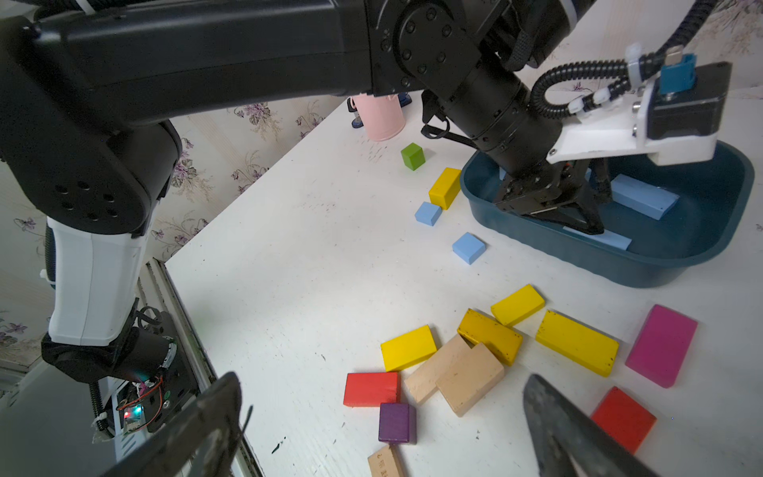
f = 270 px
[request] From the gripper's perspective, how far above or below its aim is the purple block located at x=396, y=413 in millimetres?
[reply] Down 166 millimetres.
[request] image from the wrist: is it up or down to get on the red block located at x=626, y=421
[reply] Down.
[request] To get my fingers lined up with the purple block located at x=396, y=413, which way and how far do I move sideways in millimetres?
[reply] Right 10 millimetres.
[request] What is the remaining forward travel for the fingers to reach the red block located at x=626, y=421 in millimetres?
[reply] Approx. 68 millimetres.
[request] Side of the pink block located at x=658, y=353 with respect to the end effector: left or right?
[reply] Right.
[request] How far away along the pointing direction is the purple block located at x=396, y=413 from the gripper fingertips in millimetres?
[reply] Approx. 96 millimetres.
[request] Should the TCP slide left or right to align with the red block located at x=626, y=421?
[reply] Right.
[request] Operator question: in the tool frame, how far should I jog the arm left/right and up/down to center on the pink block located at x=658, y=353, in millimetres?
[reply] Right 234 millimetres / down 98 millimetres.
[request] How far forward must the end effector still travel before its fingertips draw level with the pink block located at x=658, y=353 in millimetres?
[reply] Approx. 103 millimetres.
